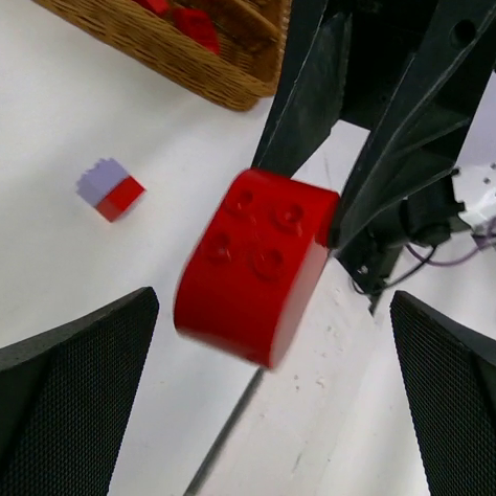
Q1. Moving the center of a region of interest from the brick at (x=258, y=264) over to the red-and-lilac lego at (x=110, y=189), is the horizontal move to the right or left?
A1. Left

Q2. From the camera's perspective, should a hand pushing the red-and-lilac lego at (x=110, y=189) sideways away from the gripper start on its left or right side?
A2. Right

